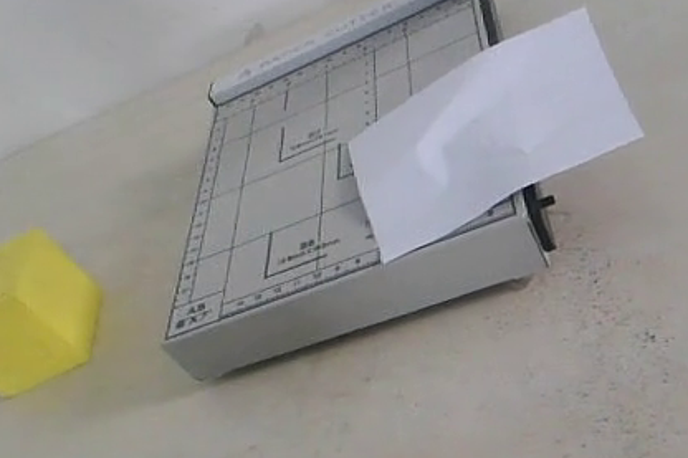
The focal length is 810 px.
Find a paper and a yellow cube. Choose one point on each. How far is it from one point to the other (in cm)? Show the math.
Paper: pixel (531, 108), depth ≈ 35.7 cm
Yellow cube: pixel (20, 306), depth ≈ 43.8 cm
Difference in the image plane ≈ 27.0 cm
Depth difference = 43.8 - 35.7 = 8.1 cm
Total distance = sqrt(difference in the image plane^2 + depth difference^2) = sqrt(27.0^2 + 8.1^2) = 28.2 cm
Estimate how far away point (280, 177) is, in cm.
42.9
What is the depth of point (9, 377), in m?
0.473
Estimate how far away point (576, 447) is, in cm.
29.1
